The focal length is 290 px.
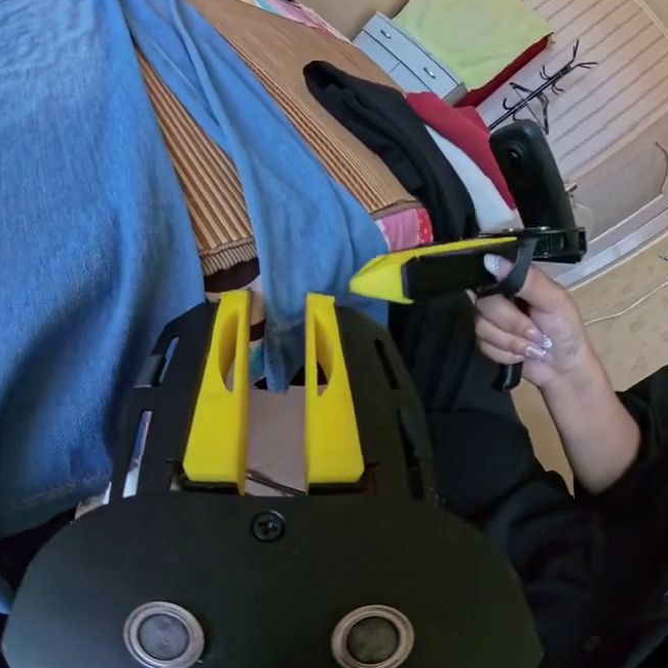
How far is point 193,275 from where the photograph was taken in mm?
135

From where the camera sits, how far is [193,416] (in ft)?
0.228

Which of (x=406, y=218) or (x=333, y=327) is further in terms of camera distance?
(x=406, y=218)

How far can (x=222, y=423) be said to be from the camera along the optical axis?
0.070m

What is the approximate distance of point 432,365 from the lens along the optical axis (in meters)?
0.383

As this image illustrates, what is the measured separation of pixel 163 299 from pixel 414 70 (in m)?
2.446

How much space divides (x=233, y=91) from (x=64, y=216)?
23.5cm

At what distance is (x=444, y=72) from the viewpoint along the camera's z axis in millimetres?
1454

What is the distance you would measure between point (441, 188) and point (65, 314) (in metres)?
0.512

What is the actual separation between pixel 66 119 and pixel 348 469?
256mm

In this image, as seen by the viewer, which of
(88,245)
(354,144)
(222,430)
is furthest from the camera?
(354,144)

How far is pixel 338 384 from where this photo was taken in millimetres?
86

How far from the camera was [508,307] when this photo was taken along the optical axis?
17.7 centimetres

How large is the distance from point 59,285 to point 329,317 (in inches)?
4.59

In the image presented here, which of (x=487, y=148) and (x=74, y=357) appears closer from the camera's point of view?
(x=74, y=357)

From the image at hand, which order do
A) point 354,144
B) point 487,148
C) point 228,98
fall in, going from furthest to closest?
point 487,148 > point 354,144 > point 228,98

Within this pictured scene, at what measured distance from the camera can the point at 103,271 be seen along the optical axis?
0.326 ft

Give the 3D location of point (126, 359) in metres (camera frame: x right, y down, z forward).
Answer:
(-0.088, 0.013, 0.104)

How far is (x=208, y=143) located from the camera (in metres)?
0.187

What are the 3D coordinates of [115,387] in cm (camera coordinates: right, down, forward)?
(-9.1, 2.6, 9.9)

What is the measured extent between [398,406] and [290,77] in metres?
0.535

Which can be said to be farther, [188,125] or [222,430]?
[188,125]

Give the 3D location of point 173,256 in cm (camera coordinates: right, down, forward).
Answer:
(-8.1, -3.9, 12.8)
